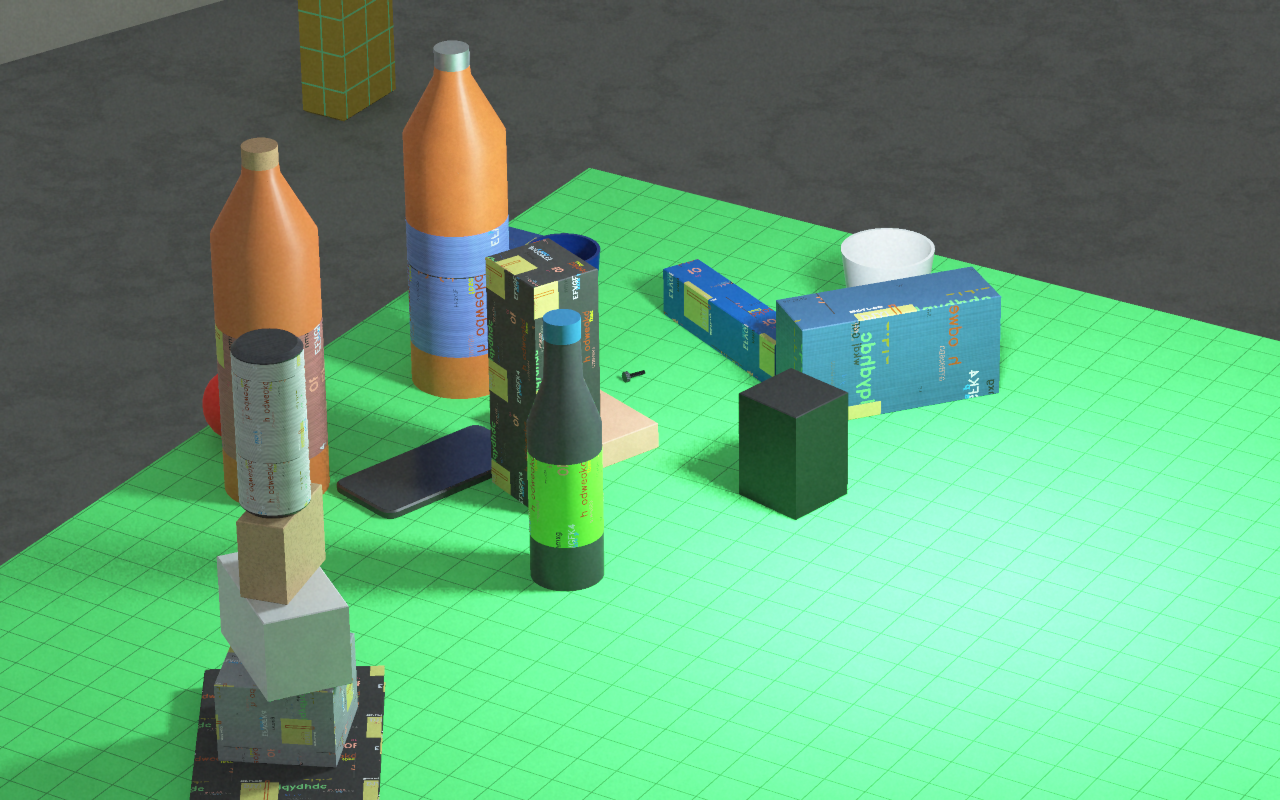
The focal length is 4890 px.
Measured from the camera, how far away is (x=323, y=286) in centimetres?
620.2

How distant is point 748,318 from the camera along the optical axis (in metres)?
4.250

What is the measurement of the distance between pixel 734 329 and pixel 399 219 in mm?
2161

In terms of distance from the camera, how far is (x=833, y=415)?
13.163 feet

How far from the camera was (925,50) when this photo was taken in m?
6.843

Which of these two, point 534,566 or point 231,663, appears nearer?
point 231,663

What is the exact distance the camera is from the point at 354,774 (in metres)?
3.651

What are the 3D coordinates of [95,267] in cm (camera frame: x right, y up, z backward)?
(-69.7, 17.0, -626.0)

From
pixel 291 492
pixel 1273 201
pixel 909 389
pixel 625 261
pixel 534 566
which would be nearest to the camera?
pixel 291 492

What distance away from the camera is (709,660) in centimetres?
382.3

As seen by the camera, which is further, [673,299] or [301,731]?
[673,299]

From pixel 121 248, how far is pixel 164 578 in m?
2.400

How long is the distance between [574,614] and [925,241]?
0.579 metres

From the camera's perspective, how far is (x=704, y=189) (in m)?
6.446

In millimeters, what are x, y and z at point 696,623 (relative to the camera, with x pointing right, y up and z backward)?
(45, -177, -3875)

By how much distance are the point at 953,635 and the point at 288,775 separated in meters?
0.556

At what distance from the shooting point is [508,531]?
4.012m

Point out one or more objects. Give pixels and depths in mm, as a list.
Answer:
- box (722,316): 4270 mm
